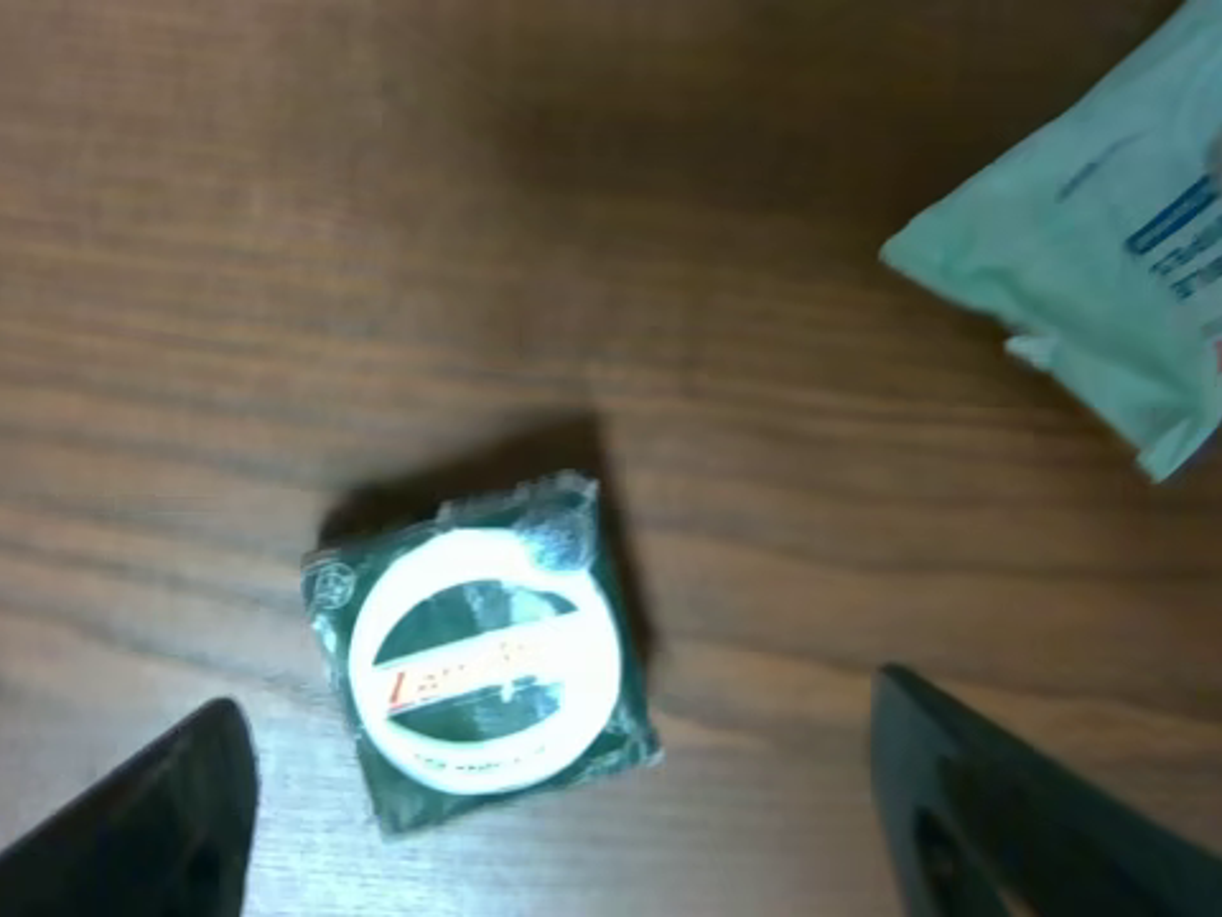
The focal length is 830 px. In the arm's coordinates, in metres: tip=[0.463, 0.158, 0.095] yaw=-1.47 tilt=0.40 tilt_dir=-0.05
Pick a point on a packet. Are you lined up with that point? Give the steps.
Packet: pixel (1131, 240)
Spot straight below the gripper: (516, 619)
Offset right in the picture ≈ 0.123 m
Offset up in the picture ≈ 0.076 m
Picture right, in the arm's axes = (cos(yaw), sin(yaw)) = (cos(-1.47), sin(-1.47)) = (0.101, -0.995)
Picture up, in the arm's axes = (-sin(yaw), cos(yaw)) = (0.995, 0.101)
Move = offset right * picture right + offset up * picture up = 0.123 * (0.101, -0.995) + 0.076 * (0.995, 0.101) = (0.088, -0.115) m
New position = tip + move = (0.463, 0.158) + (0.088, -0.115) = (0.551, 0.043) m
Distance to move = sqrt(0.088^2 + (-0.115)^2) = 0.145 m
Lined up (within 0.02 m)? 0.145 >= 0.02, so no
